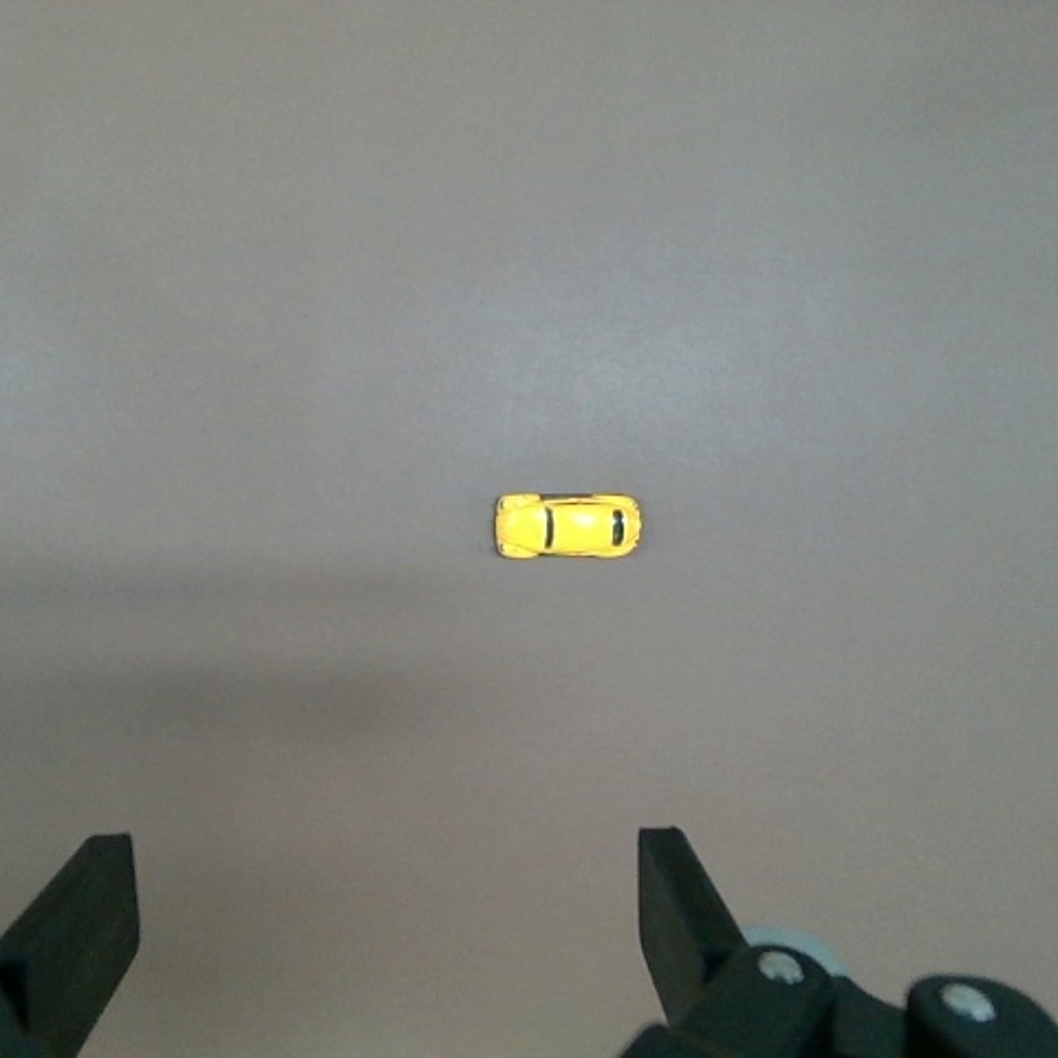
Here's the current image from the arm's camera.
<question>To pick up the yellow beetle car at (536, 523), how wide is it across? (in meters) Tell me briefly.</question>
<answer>The yellow beetle car at (536, 523): about 0.043 metres.</answer>
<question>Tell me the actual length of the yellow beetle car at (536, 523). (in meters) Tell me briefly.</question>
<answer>About 0.104 metres, I think.</answer>
